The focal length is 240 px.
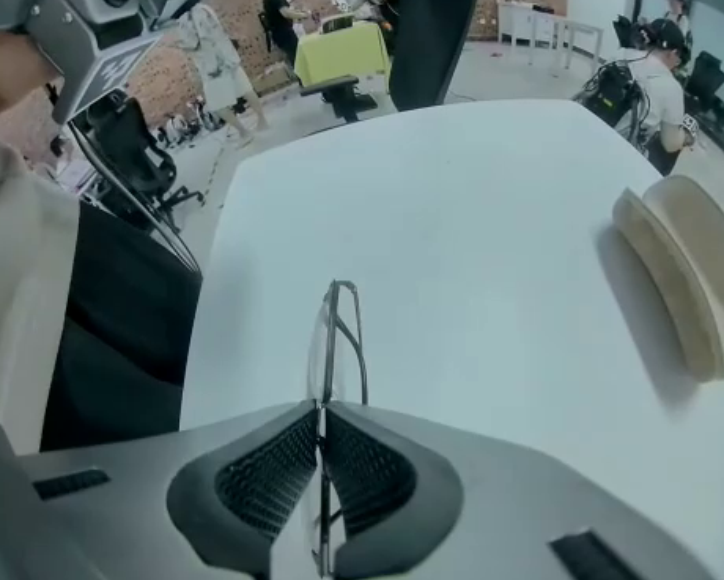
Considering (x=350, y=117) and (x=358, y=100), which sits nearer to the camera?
(x=350, y=117)

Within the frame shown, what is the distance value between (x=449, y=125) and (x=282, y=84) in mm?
4146

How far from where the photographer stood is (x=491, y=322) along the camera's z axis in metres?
0.166

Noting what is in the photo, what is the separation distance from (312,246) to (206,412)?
0.176 m

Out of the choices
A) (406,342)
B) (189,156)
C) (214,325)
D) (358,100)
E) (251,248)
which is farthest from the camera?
(189,156)

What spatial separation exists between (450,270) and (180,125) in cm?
531.4

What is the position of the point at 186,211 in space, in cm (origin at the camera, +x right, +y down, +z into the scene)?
(-160.7, -74.0, 178.6)

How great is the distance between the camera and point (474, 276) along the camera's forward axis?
18.5 cm

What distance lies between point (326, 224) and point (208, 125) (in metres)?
4.293

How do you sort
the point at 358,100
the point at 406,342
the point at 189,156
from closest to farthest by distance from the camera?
the point at 406,342, the point at 358,100, the point at 189,156

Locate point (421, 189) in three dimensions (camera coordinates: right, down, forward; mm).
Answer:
(63, -103, 238)

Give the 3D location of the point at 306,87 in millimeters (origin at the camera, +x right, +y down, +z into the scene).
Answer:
(-216, -909, 856)

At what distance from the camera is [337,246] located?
219mm

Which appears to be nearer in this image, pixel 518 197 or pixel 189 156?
pixel 518 197

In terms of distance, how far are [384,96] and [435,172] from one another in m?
2.541

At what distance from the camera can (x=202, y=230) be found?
5.284 ft

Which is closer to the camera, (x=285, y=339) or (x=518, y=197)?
(x=285, y=339)

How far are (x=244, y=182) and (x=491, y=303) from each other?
0.340m

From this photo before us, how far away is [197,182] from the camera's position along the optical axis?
2.017 meters

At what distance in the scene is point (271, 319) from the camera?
193 mm

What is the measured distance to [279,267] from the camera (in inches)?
8.57

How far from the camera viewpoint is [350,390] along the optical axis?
0.158 meters

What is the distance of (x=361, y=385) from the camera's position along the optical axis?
0.522 feet
